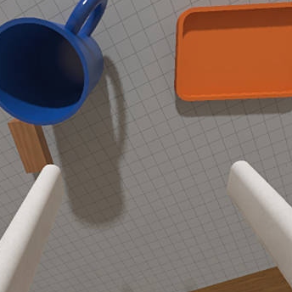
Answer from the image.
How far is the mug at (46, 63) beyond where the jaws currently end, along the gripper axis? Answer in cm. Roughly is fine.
14 centimeters
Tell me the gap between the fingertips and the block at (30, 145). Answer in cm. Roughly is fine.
18 centimeters
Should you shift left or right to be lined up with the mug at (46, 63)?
Left
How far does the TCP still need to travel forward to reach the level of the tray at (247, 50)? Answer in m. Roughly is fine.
0.14 meters
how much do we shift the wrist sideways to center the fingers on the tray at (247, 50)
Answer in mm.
Right: 116 millimeters
